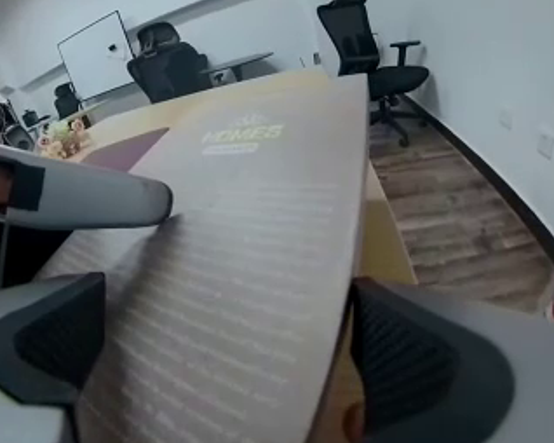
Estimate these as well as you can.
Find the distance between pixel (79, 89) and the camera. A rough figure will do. 265 cm
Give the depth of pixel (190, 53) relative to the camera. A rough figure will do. 137 cm
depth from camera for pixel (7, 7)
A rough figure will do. 184 cm
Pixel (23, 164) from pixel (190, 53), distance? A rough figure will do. 172 cm
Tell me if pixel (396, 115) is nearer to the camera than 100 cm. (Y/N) N
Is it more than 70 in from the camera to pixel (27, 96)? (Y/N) Y
